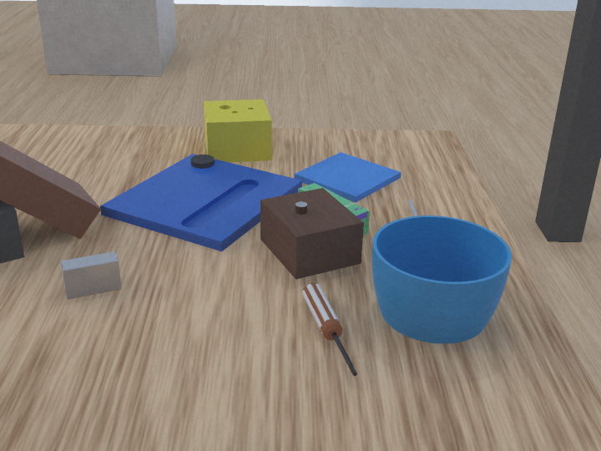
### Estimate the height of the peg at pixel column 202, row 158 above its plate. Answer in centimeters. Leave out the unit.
0.7

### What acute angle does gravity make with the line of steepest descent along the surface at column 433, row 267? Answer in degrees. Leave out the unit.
15

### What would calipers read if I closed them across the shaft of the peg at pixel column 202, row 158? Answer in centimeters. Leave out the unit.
3.0

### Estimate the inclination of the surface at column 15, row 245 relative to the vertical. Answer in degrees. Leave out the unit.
0

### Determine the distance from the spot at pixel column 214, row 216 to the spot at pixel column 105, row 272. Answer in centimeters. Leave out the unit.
16.3

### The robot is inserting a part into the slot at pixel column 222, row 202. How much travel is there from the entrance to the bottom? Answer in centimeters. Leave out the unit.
0.6

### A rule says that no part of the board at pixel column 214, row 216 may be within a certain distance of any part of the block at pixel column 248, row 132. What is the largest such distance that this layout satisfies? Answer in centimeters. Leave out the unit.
0.7

